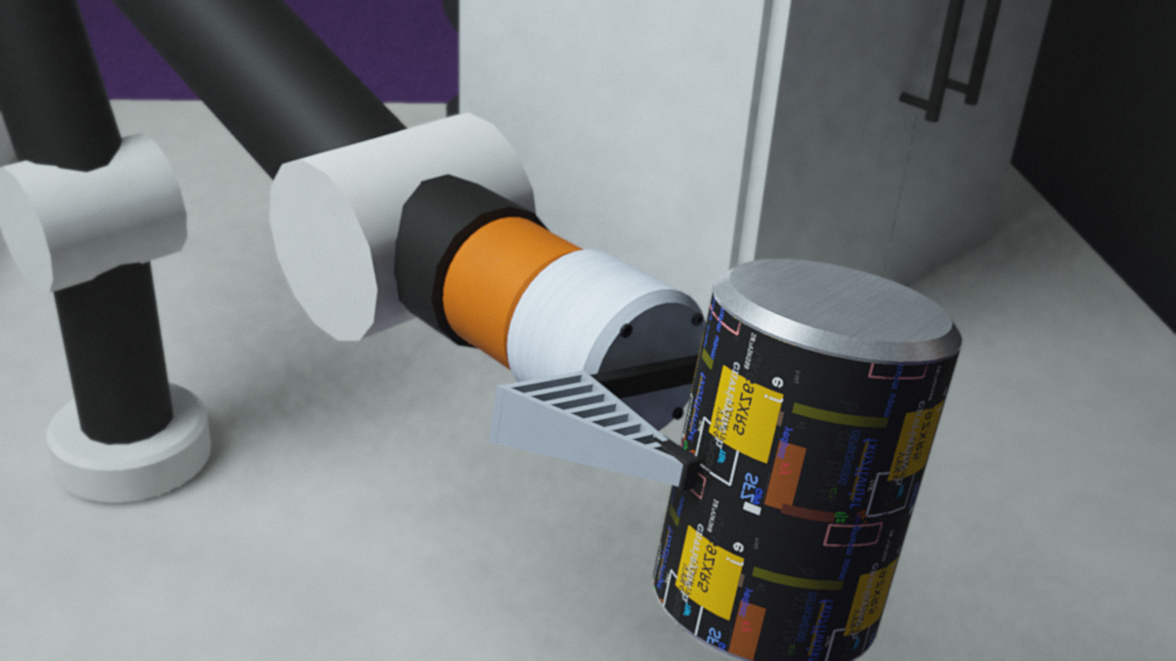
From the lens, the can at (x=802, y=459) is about 34.2 cm away.
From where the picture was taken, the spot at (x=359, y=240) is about 48.8 cm away.
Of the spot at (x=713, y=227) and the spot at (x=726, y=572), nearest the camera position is the spot at (x=726, y=572).
